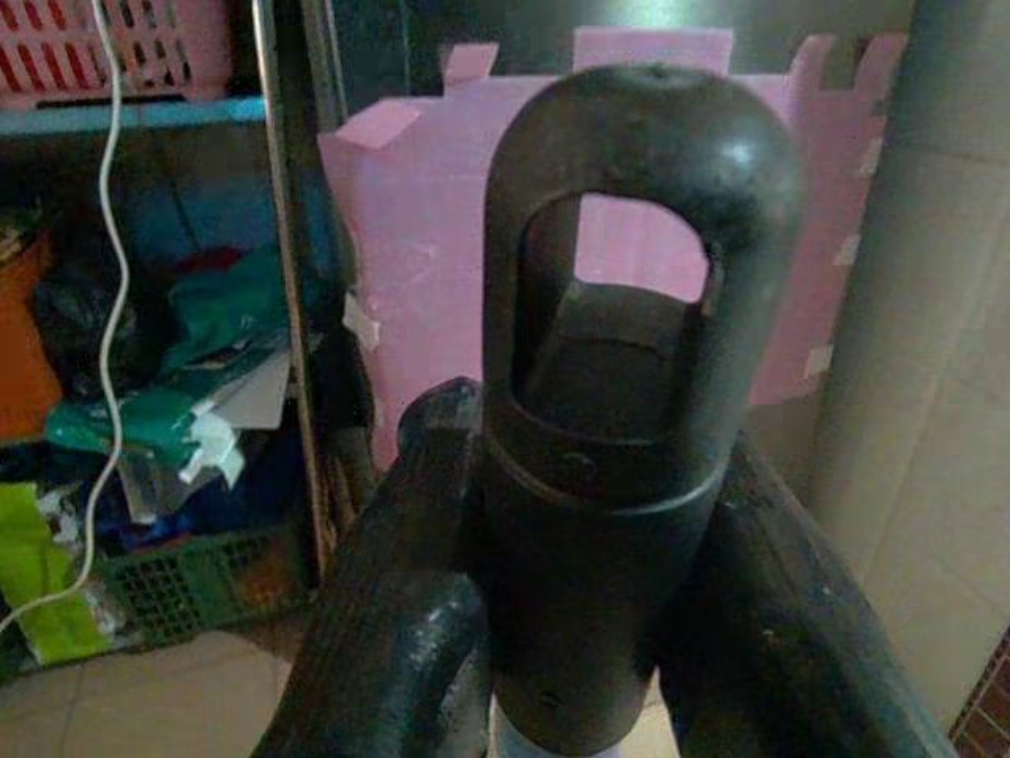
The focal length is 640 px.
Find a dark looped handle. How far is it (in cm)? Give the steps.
Pixel: (682, 141)
Opposite edges: (621, 492), (654, 67)
Apparent size = √((654 - 621)² + (492 - 67)²) = 426 px
Actual size ≈ 3.5 cm
Distance from the camera = focal length × actual size / apparent size = 640 × 3.5 / 426 = 5.3 cm
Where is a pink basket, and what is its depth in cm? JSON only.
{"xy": [174, 43], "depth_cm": 61.9}
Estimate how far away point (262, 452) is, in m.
0.891
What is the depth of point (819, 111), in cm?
59.9
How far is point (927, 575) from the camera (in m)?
0.756
